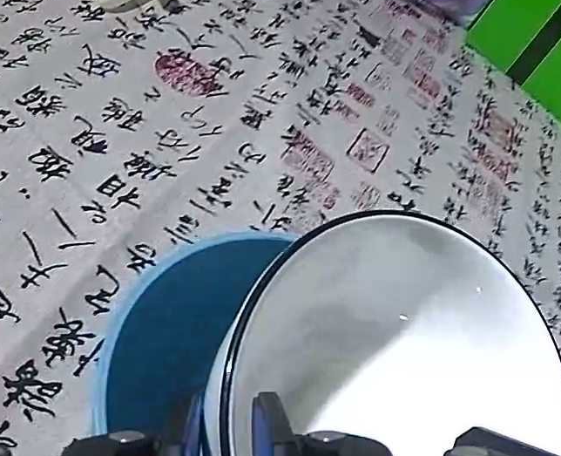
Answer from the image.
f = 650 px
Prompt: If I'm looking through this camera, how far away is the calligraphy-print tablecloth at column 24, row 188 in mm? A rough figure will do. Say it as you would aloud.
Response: two hundred ninety-seven millimetres

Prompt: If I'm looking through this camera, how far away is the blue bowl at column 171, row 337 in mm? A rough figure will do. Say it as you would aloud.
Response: two hundred thirty-two millimetres

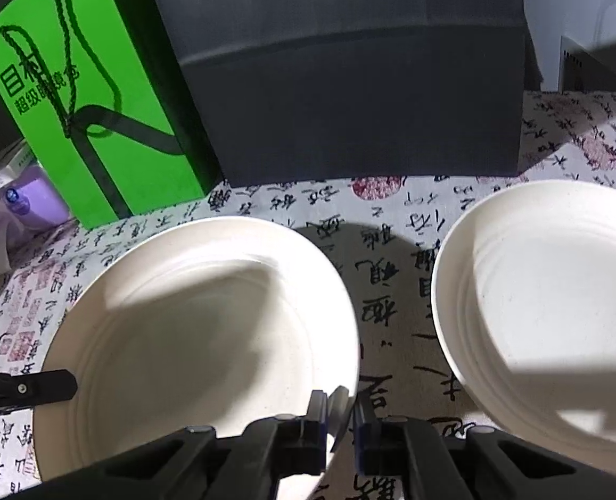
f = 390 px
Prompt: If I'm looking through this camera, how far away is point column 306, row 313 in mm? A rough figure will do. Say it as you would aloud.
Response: one hundred ninety millimetres

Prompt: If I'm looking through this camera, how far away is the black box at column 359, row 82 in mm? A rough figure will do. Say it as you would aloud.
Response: two hundred seventy-three millimetres

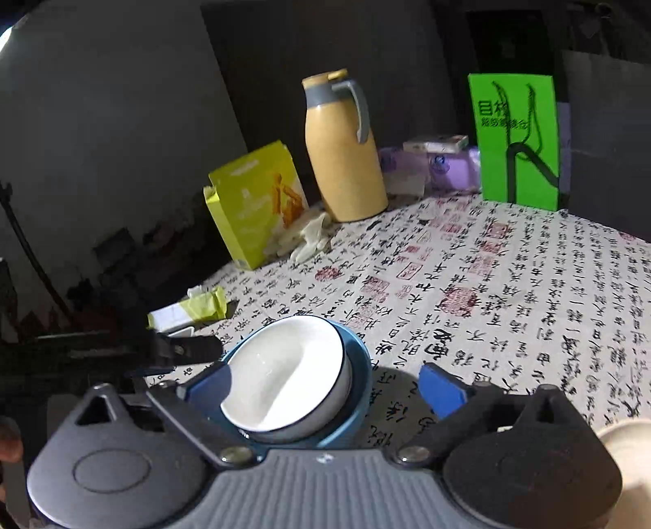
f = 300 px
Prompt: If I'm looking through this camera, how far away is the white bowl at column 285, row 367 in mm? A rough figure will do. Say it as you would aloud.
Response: two hundred ninety millimetres

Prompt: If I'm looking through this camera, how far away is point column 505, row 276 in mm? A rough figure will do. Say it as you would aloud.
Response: three hundred seventy-nine millimetres

